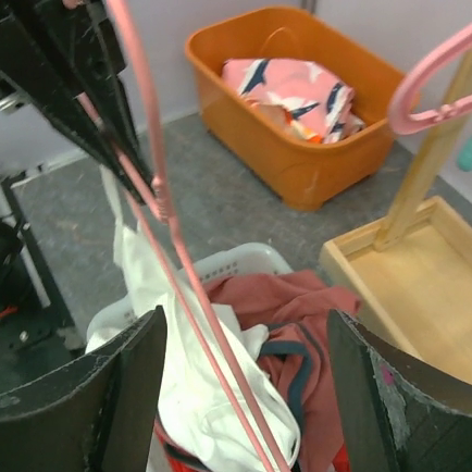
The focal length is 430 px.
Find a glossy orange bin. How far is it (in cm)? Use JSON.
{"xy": [306, 173], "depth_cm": 66.2}
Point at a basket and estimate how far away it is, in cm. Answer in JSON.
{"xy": [250, 258], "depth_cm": 58.0}
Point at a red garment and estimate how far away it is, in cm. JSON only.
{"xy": [296, 299], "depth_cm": 50.9}
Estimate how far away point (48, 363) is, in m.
0.582
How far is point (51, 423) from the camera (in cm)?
6.5
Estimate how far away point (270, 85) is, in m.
0.791
